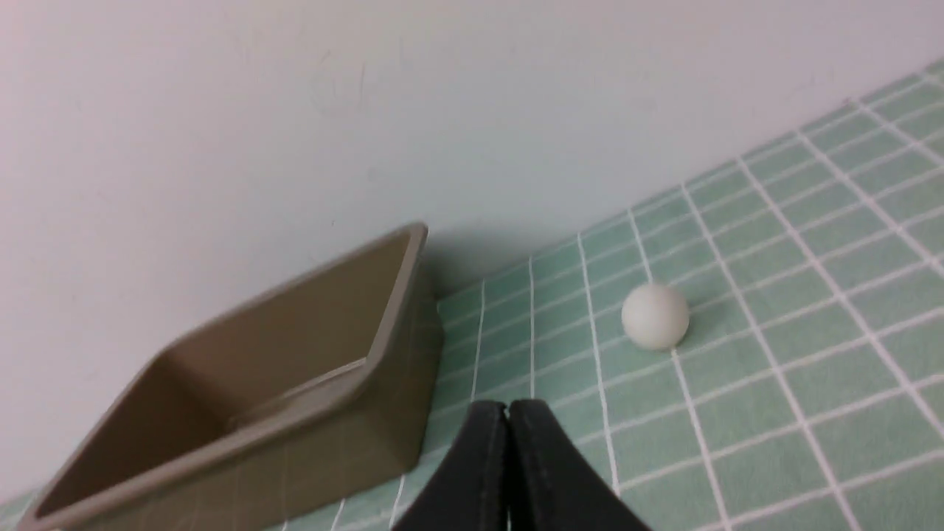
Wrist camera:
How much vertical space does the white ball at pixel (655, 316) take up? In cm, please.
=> 3.8 centimetres
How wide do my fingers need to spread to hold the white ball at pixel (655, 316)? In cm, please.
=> 3.9 centimetres
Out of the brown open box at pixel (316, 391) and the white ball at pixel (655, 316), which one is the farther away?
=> the brown open box
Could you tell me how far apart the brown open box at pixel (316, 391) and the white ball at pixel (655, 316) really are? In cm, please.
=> 34.6 centimetres
